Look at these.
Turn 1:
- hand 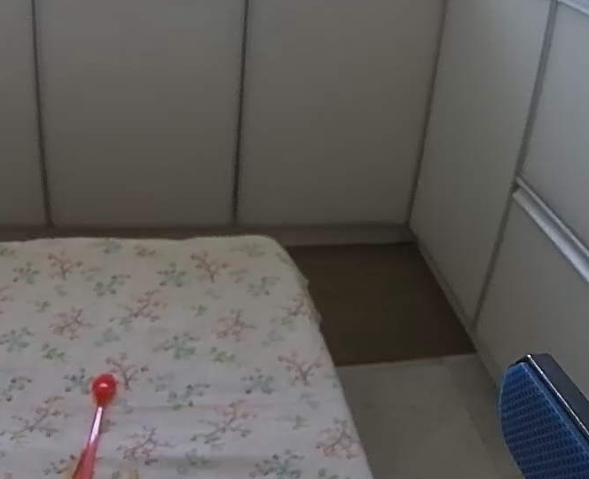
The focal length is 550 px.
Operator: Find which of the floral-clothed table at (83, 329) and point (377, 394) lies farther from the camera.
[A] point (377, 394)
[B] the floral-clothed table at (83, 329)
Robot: [A]
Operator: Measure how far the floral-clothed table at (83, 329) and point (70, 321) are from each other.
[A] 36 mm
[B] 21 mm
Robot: [B]
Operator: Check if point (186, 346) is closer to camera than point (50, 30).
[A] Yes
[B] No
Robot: [A]
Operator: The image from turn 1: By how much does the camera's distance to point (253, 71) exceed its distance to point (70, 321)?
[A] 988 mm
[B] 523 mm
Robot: [B]
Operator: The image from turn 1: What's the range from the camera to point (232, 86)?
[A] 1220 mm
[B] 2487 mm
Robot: [A]
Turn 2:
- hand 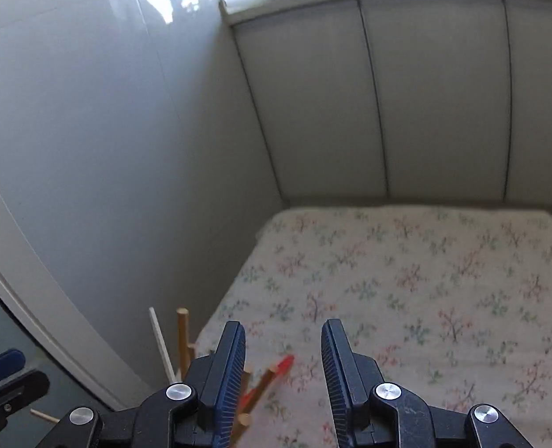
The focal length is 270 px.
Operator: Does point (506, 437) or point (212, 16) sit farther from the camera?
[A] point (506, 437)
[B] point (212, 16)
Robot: [B]
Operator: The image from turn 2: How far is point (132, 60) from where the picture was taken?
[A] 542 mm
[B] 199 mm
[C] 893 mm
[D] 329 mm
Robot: [A]
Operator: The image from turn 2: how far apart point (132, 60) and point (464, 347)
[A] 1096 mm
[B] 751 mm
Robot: [B]
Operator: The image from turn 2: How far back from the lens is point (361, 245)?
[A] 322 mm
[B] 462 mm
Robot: [B]
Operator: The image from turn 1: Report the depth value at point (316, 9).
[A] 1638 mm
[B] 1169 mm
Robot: [B]
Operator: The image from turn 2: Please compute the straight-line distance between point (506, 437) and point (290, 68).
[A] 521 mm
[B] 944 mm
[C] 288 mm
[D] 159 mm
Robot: [B]
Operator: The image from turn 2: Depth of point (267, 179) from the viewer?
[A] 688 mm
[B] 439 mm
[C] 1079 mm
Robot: [C]
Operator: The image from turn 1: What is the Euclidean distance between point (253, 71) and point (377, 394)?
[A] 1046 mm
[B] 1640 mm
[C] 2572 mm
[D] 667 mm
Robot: [D]
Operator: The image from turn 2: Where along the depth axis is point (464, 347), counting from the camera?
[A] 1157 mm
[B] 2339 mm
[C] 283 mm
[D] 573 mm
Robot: [C]
